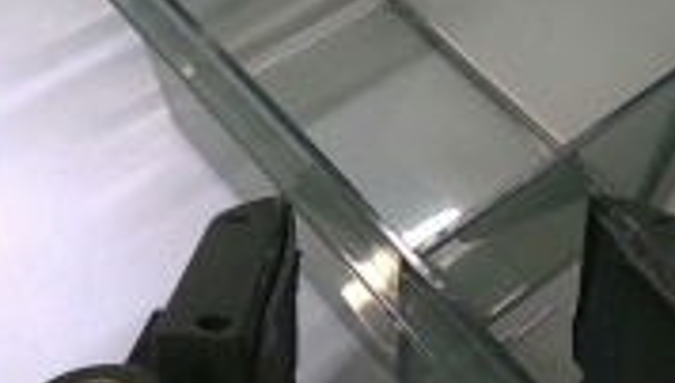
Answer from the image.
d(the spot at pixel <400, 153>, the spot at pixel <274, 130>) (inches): 2.0
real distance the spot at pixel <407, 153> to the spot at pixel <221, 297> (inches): 2.8
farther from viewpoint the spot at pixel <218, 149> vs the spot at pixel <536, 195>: spot at pixel <218, 149>
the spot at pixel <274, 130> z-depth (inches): 3.5
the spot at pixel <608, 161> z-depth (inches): 3.7
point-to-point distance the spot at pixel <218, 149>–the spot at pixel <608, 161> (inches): 2.4
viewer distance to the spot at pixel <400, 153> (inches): 5.4
